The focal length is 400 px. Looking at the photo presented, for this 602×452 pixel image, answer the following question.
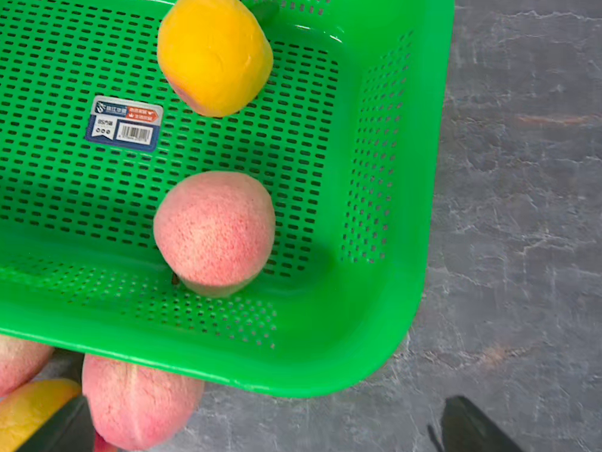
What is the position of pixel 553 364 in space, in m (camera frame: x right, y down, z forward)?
(0.176, 0.089, 0.313)

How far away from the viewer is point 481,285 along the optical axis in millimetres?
313

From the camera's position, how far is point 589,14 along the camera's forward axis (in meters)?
0.345

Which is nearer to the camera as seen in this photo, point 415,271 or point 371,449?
point 415,271

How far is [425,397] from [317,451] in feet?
0.270

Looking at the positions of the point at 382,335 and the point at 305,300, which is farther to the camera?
the point at 305,300

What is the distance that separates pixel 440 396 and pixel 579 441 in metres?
0.097

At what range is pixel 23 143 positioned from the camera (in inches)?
11.23

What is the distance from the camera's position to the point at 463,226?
1.039 feet

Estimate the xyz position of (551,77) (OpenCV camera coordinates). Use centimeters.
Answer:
(19.8, -11.2, 33.6)

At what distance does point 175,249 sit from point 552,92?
31.2 centimetres

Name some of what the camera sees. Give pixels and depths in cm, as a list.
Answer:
- pink peach (214, 231): 22.3 cm

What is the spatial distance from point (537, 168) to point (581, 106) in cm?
6.2

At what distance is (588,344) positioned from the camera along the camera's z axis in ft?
1.038

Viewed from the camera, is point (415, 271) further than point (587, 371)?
No

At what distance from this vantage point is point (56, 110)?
0.290m

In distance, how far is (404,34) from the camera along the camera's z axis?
9.65 inches

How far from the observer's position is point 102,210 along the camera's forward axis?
0.939ft
